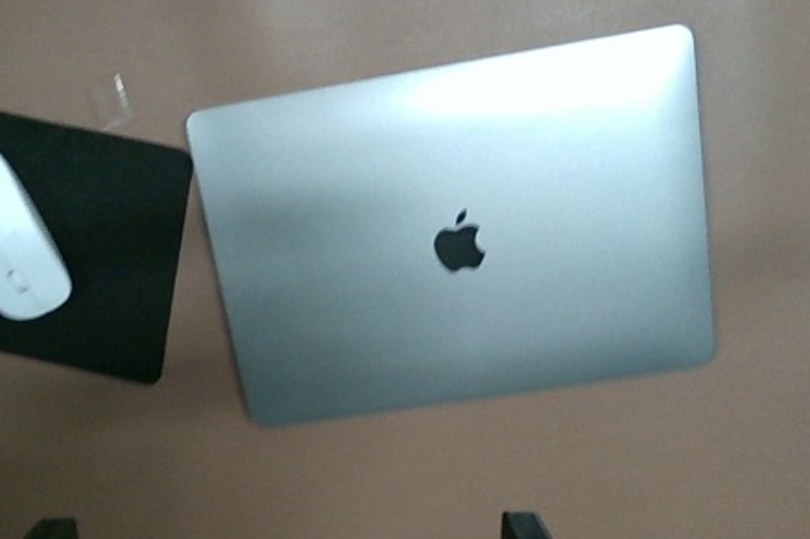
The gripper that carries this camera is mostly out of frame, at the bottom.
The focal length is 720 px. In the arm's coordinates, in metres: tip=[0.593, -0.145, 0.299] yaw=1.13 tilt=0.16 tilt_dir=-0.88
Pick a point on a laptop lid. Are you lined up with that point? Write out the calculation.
Laptop lid: pixel (471, 229)
Where the gripper would land: (355, 250)
Offset right in the picture ≈ 0.072 m
Offset up in the picture ≈ 0.012 m
Picture right, in the arm's axes = (cos(yaw), sin(yaw)) = (cos(1.13), sin(1.13)) = (0.427, 0.904)
Picture up, in the arm's axes = (-sin(yaw), cos(yaw)) = (-0.904, 0.427)
Move = offset right × picture right + offset up × picture up = 0.072 × (0.427, 0.904) + 0.012 × (-0.904, 0.427) = (0.020, 0.070) m
Target = tip + move = (0.593, -0.145) + (0.020, 0.070) = (0.613, -0.075) m
Length of the move = √(0.020² + 0.070²) = 0.073 m
Lined up (within 0.02 m)? 0.073 ≥ 0.02, so no
